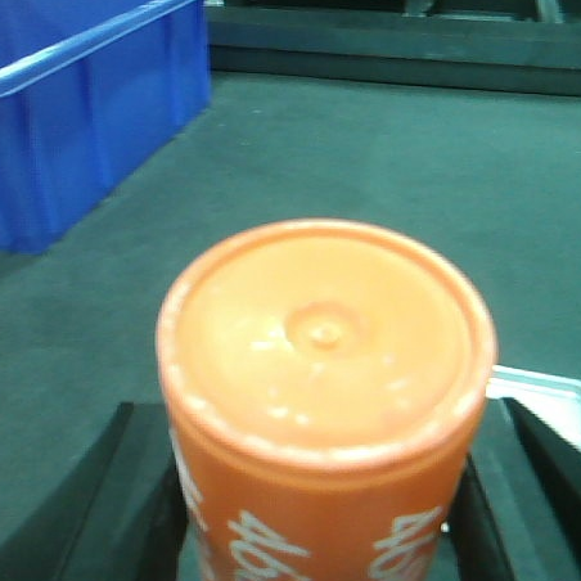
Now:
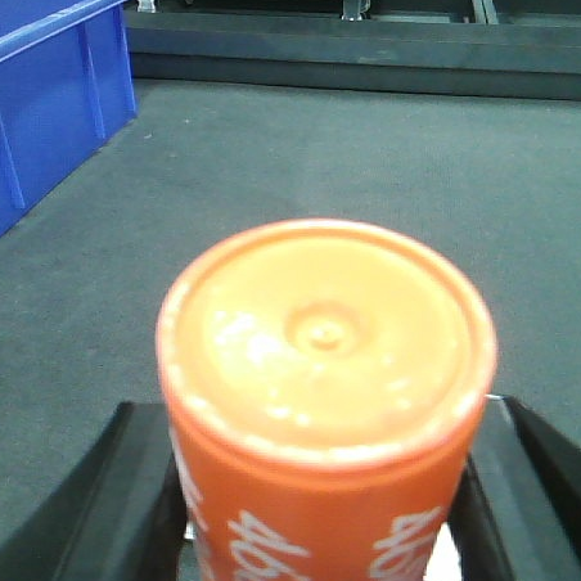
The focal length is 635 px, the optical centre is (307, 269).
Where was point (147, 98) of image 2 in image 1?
[220, 88]
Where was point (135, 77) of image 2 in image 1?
[212, 69]
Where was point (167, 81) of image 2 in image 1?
[237, 74]
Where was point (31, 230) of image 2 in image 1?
[115, 209]
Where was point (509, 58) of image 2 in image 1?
[578, 56]
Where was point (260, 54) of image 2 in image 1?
[328, 49]
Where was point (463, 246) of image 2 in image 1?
[529, 237]
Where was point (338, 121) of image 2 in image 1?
[404, 115]
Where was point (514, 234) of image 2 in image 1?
out of view
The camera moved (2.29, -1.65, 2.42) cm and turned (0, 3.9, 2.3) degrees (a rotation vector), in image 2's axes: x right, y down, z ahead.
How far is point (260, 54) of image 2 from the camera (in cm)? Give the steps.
Same point in image 1: (328, 49)
Lens distortion: small
Corrected for the turn = (328, 49) rotated by (0, -3.9, -2.3) degrees = (276, 49)
Shift in x = 276 - 260 = 16 px
Pixels from centre = 276 - 307 = -31 px
Depth = (focal length × move right - pixels from centre × move ahead) / shift = (635 × 2.29 - (-31) × 2.42) / 16 = (1454.15 - (-75.02)) / 16 = 1529.17 / 16 = 95.6 cm
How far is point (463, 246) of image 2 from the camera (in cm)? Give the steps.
Same point in image 1: (529, 237)
Lens distortion: small
Corrected for the turn = (529, 237) rotated by (0, -3.9, -2.3) degrees = (480, 230)
Shift in x = 480 - 463 = 17 px
Pixels from centre = 480 - 307 = 173 px
Depth = (focal length × move right - pixels from centre × move ahead) / shift = (635 × 2.29 - 173 × 2.42) / 17 = (1454.15 - 418.66) / 17 = 1035.49 / 17 = 60.9 cm
